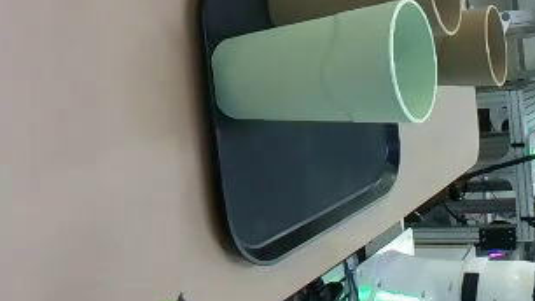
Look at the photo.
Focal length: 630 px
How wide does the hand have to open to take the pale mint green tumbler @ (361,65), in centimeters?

7.1

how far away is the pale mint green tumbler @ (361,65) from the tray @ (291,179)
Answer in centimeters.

20.4

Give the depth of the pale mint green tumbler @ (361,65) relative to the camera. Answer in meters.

0.408

